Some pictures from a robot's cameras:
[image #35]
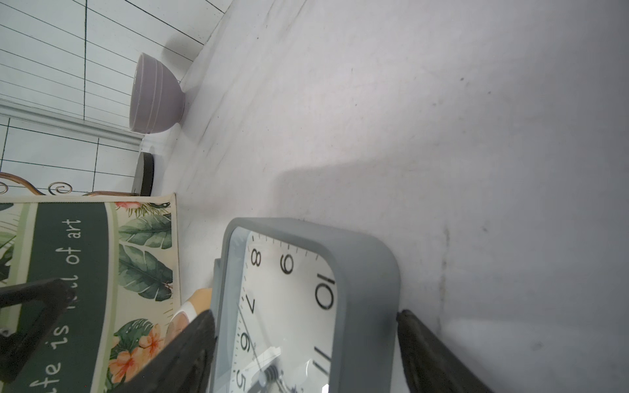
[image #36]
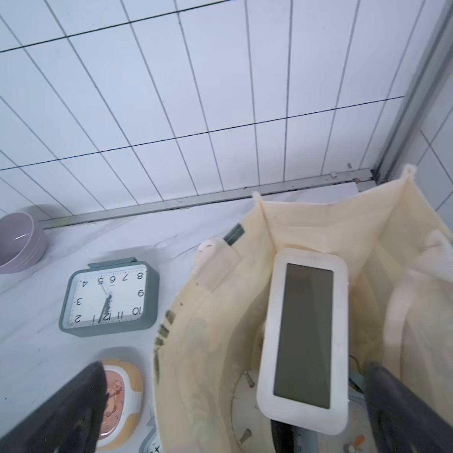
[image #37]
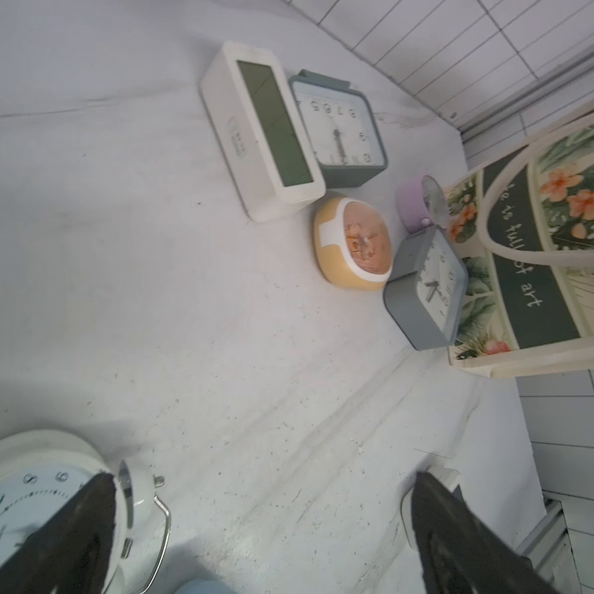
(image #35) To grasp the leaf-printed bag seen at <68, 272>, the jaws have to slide left.
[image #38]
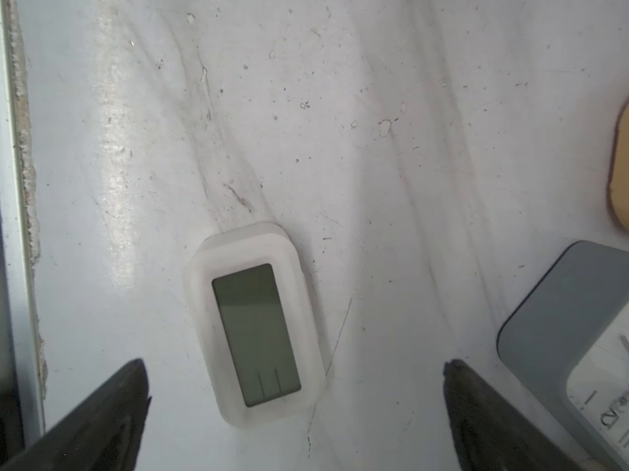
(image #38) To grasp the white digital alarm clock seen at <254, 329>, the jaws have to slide left.
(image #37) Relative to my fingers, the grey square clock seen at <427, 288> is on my right.
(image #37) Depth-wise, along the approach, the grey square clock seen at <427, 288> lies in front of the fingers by 31 centimeters.
